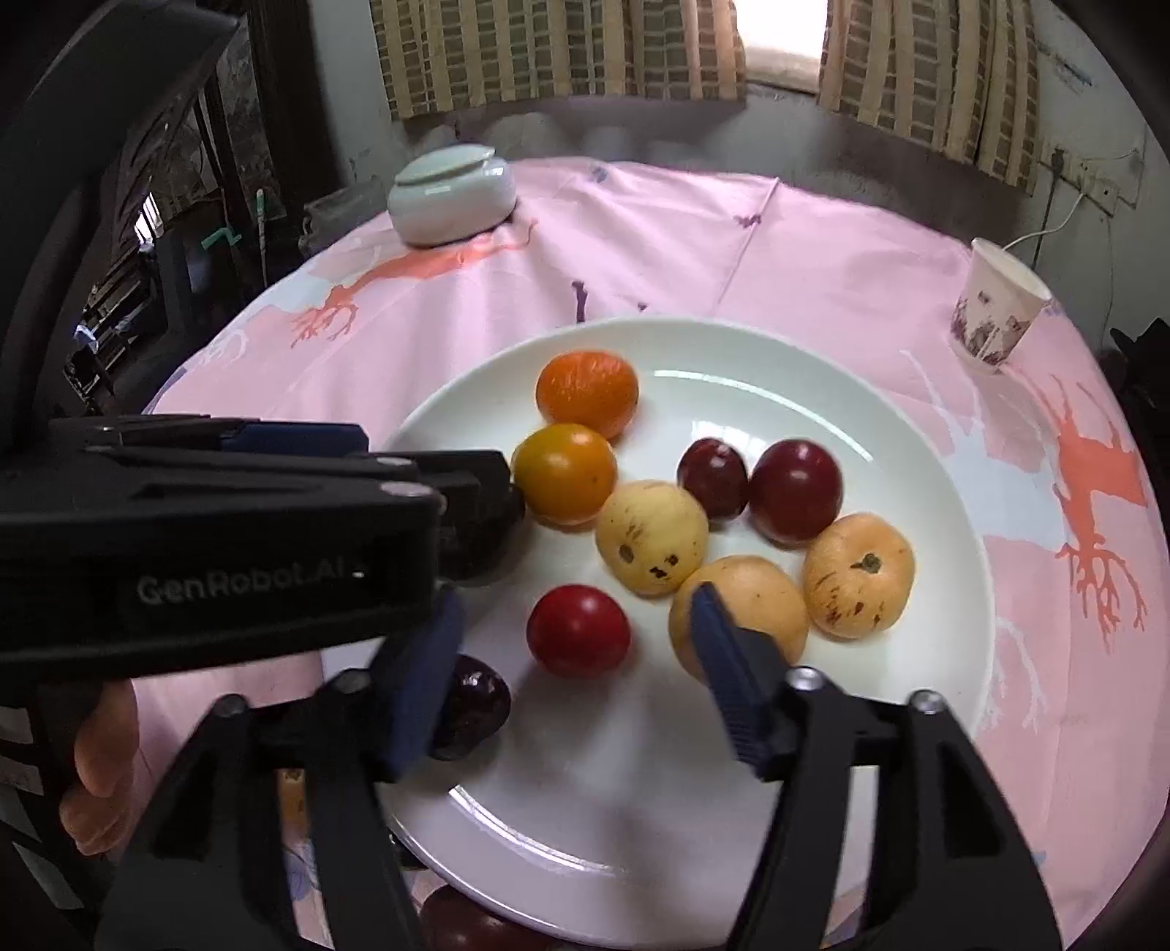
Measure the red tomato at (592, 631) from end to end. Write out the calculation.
Real span ≈ 3.2 cm
Edges: (526, 631), (630, 631)
Apparent span = 630 − 526 = 104 px
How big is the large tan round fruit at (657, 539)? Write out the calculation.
Real span ≈ 3.7 cm
Edges: (612, 494), (691, 573)
Apparent span = √((691 − 612)² + (573 − 494)²) = 112 px
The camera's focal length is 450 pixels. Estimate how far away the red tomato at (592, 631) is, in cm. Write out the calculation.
Depth = focal length × real span ÷ apparent span = 450 × 3.2 ÷ 104 = 13.8 cm
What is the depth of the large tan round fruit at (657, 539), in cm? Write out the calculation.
Depth = focal length × real span ÷ apparent span = 450 × 3.7 ÷ 112 = 14.9 cm
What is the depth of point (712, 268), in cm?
31.4
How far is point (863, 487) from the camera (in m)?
0.17
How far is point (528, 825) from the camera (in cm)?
11.3
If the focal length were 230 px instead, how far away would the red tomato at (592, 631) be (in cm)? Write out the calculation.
Depth = focal length × real span ÷ apparent span = 230 × 3.2 ÷ 104 = 7.1 cm
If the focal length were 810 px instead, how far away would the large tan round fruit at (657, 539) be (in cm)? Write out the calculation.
Depth = focal length × real span ÷ apparent span = 810 × 3.7 ÷ 112 = 26.8 cm
